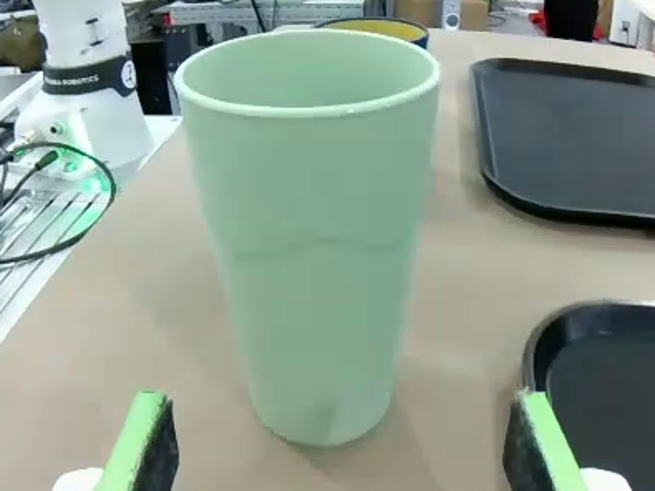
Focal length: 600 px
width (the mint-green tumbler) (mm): 72
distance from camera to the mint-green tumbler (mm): 160
